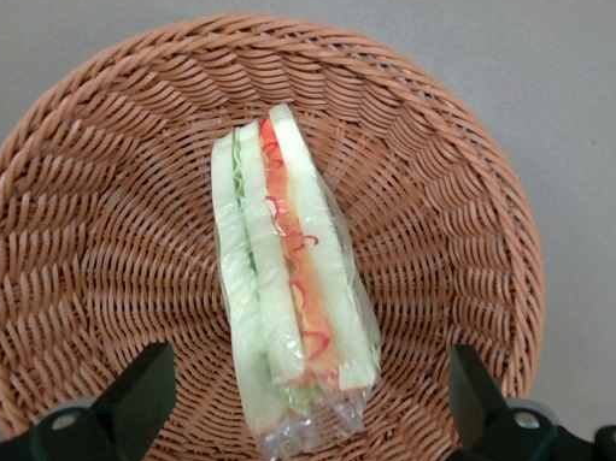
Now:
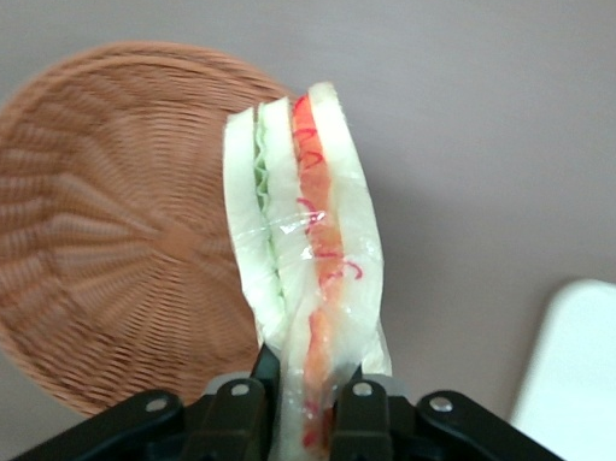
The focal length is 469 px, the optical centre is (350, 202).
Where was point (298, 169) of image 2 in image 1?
moved
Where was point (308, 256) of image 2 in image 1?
moved
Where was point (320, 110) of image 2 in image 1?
moved
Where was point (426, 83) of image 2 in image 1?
[601, 108]
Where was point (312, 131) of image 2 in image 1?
moved
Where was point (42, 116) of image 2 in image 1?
[99, 110]
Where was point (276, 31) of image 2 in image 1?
[416, 24]
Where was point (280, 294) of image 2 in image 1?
moved
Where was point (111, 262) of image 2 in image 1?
[163, 315]
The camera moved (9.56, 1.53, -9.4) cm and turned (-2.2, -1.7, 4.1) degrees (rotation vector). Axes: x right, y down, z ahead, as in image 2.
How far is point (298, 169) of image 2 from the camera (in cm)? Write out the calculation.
In image 1: it moved, so can't triangulate
Depth by eye ≈ 16.9 cm
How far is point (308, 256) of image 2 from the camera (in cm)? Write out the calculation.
In image 1: it moved, so can't triangulate
Depth by eye ≈ 15.1 cm
